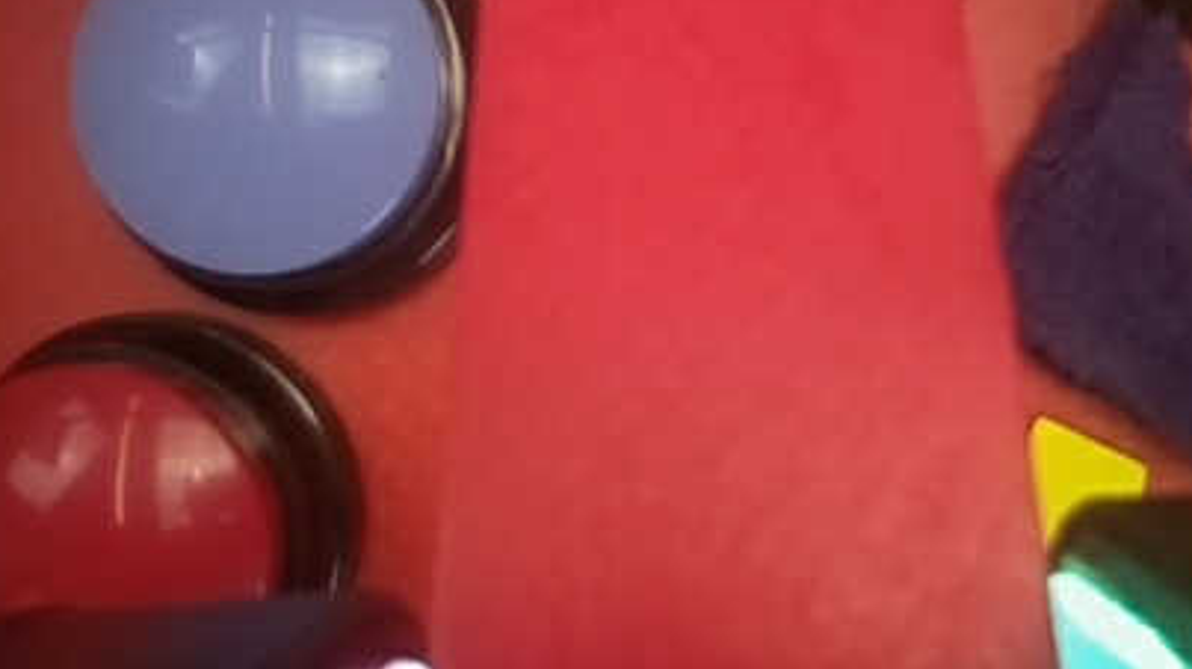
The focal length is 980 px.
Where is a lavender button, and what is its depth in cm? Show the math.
Location: (264, 84)
Opposite edges: (74, 121), (455, 52)
Apparent size = sqrt((455 - 74)**2 + (121 - 52)**2) = 387 px
Physical size ~ 7.2 cm
Distance from the camera = focal length * physical size / apparent size = 980 * 7.2 / 387 = 18.2 cm
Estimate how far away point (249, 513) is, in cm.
18.1
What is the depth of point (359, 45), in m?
0.178
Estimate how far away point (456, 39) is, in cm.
19.0
